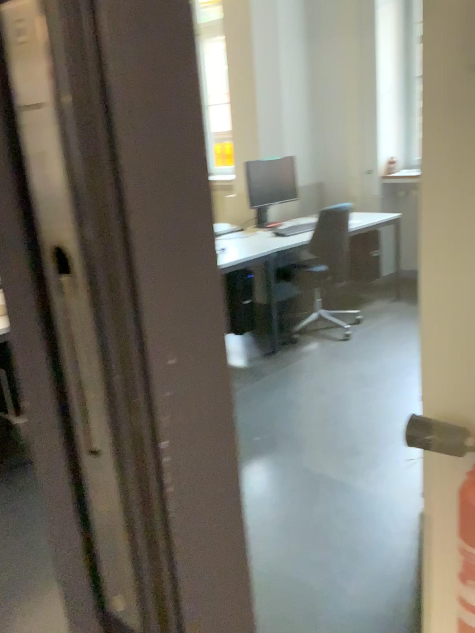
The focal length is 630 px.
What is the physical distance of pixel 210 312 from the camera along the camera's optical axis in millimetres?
325

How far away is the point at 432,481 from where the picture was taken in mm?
1292

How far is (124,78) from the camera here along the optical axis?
0.89ft

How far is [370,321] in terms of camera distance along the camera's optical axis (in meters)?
2.45

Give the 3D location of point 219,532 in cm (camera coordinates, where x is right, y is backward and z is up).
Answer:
(-1, -36, -12)

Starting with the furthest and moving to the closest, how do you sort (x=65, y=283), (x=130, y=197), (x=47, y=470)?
(x=47, y=470)
(x=65, y=283)
(x=130, y=197)

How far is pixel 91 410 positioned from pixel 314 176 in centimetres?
219

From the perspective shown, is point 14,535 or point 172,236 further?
point 14,535

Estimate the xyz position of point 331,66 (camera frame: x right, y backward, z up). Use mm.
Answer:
(332, -2223, 876)

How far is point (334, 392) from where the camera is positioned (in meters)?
2.62

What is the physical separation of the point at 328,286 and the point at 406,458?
0.76 metres

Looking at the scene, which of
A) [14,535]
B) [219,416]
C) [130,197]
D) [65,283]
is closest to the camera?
[130,197]

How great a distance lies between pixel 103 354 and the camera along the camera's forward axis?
31cm

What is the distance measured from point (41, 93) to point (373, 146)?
207 cm

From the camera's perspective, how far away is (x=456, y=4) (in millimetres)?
1064

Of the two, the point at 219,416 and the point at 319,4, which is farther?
the point at 319,4

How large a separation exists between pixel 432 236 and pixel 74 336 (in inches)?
38.5

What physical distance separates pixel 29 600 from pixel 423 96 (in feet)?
6.67

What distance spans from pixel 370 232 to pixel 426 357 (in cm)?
113

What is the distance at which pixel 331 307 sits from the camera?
8.27ft

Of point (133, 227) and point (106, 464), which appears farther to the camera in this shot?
point (106, 464)

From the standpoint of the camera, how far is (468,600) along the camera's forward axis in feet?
4.29

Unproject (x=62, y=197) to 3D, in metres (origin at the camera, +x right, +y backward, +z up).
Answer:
(-0.08, -0.30, 0.06)
